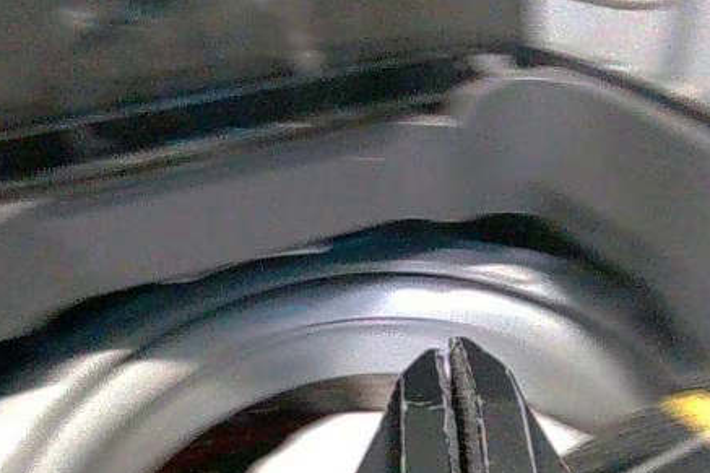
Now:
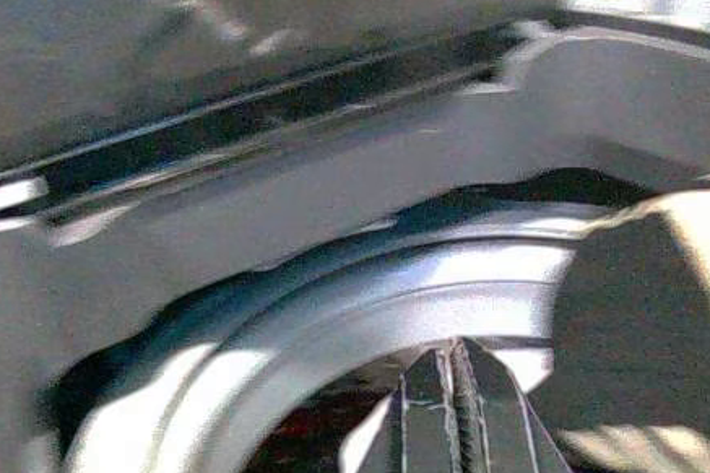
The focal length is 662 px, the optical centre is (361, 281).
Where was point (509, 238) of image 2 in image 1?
[457, 279]
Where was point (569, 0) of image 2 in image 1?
[537, 38]
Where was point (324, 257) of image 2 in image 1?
[253, 276]
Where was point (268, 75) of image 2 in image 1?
[197, 83]
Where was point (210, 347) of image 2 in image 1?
[117, 355]
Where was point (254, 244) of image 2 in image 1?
[170, 255]
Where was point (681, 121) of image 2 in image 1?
[629, 178]
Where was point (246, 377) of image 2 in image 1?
[156, 389]
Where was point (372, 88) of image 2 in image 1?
[309, 108]
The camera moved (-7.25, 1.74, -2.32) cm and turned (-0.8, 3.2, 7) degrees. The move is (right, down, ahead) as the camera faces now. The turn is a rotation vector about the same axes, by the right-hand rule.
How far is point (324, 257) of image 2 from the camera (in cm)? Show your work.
In image 1: (253, 276)
Lens distortion: small
With the camera's turn undone = (253, 276) rotated by (0.8, -3.2, -7) degrees = (214, 282)
Parallax in x = 214 − 324 = -110 px
Pixels from centre = 214 − 361 = -147 px
Depth = (focal length × move right − pixels from centre × move ahead) / parallax = (662 × (-7.25) − (-147) × (-2.32)) / (-110) = (-4799.5 − 341.04) / (-110) = -5140.54 / (-110) = 46.7 cm
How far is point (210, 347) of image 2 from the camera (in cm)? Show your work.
In image 1: (117, 355)
Lens distortion: small
With the camera's turn undone = (117, 355) rotated by (0.8, -3.2, -7) degrees = (85, 379)
Parallax in x = 85 − 210 = -125 px
Pixels from centre = 85 − 361 = -276 px
Depth = (focal length × move right − pixels from centre × move ahead) / parallax = (662 × (-7.25) − (-276) × (-2.32)) / (-125) = (-4799.5 − 640.32) / (-125) = -5439.82 / (-125) = 43.5 cm
